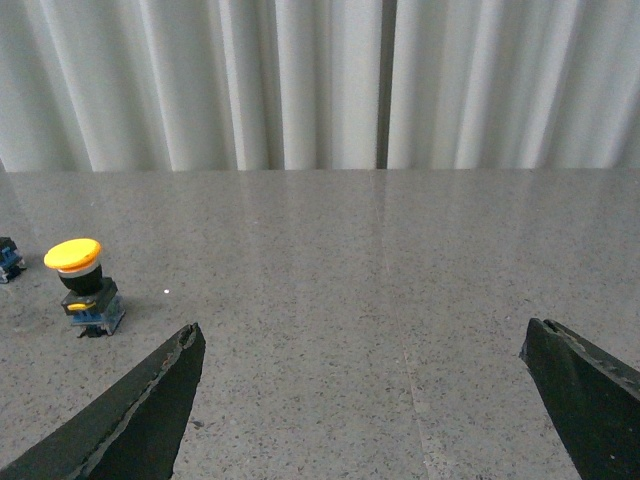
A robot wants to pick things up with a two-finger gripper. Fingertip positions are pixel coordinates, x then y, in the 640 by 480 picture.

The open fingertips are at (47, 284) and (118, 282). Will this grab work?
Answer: Yes

